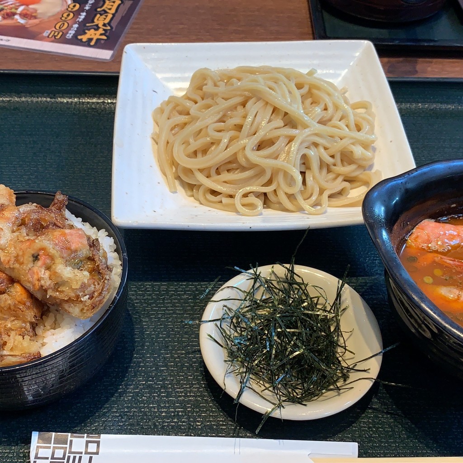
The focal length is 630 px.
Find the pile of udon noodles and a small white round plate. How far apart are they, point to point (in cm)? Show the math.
Pile of udon noodles: at (266, 142), depth ≈ 47.5 cm
Small white round plate: at (349, 323), depth ≈ 38.0 cm
Gap in the image plane ≈ 13.1 cm
Depth gap = 47.5 - 38.0 = 9.5 cm
Total distance = sqrt(gap in the image plane^2 + depth gap^2) = sqrt(13.1^2 + 9.5^2) = 16.2 cm
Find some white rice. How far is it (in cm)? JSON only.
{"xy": [65, 323], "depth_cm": 33.7}
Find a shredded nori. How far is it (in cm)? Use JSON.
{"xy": [285, 339], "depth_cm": 37.6}
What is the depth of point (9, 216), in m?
0.334
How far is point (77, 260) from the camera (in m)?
0.325
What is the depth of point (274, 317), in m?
0.380
